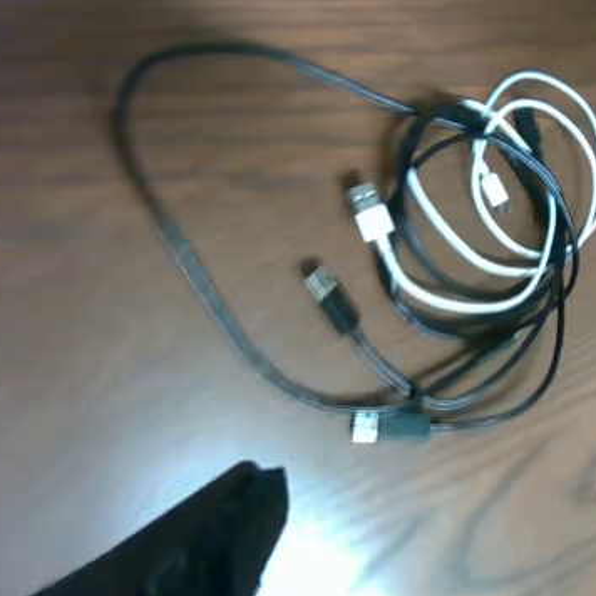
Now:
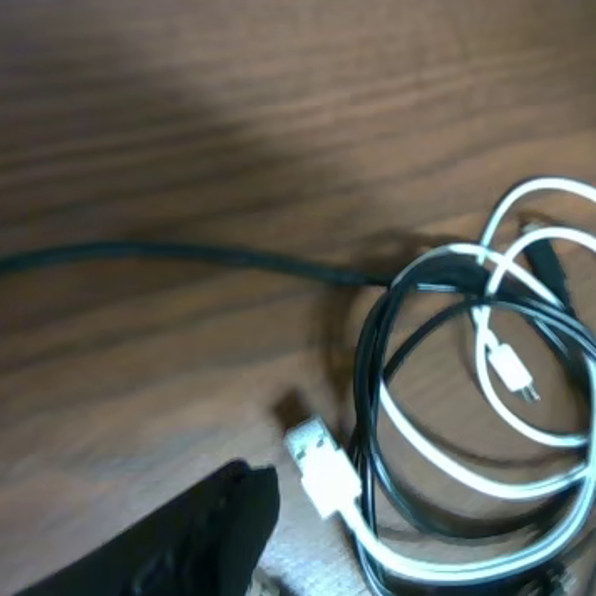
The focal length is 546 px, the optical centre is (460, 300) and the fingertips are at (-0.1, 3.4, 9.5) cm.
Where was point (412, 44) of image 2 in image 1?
out of view
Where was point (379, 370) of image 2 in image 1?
[410, 161]
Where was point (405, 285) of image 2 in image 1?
[430, 116]
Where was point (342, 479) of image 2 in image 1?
[381, 220]
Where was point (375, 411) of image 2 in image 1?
[407, 187]
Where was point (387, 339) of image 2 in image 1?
[417, 144]
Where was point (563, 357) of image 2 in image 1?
[533, 195]
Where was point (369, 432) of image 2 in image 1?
[402, 197]
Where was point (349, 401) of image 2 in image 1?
[390, 182]
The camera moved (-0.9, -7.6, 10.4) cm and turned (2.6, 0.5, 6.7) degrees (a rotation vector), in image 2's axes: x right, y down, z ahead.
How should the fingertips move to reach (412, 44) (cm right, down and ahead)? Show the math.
Same point in image 1: out of view, so can't triangulate
Depth by eye ≈ 21.1 cm
Right of the camera = (x - centre x) * depth / focal length = (412 - 460) * 21.1 / 546 = -1.9 cm
Down from the camera = (y - centre y) * depth / focal length = (44 - 300) * 21.1 / 546 = -9.9 cm
From the fingertips = (right, down, depth) - fingertips = (-1.9, -9.9, 21.1) - (-0.1, 3.4, 9.5) = (-1.8, -13.3, 11.6) cm
Between the fingers? no
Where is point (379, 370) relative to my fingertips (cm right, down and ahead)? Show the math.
Same point in image 1: (410, 161)
Lens distortion: small
Corrected for the turn = (410, 161) rotated by (-2.6, -0.5, -6.7) degrees = (391, 194)
Shift in y = 194 - 370 = -176 px
Pixels from centre = 194 - 300 = -106 px
Depth = (focal length * move down - pixels from centre * move ahead) / shift = (546 * (-7.6) - (-106) * 10.4) / (-176) = (-4149.6 - (-1102.4)) / (-176) = -3047.2 / (-176) = 17.3 cm
Right of the camera = (x - centre x) * depth / focal length = (379 - 460) * 17.3 / 546 = -2.6 cm
Down from the camera = (y - centre y) * depth / focal length = (370 - 300) * 17.3 / 546 = 2.2 cm
From the fingertips = (right, down, depth) - fingertips = (-2.6, 2.2, 17.3) - (-0.1, 3.4, 9.5) = (-2.5, -1.2, 7.8) cm
Between the fingers? no
